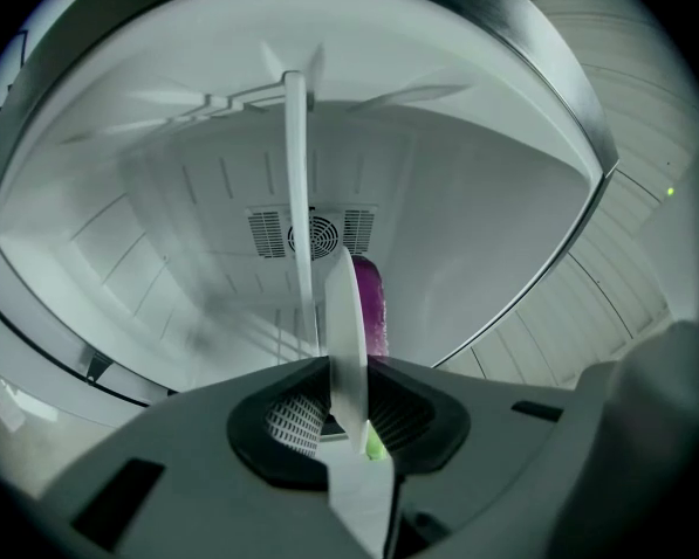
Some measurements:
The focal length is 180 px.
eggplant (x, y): x=371, y=302
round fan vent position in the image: x=316, y=232
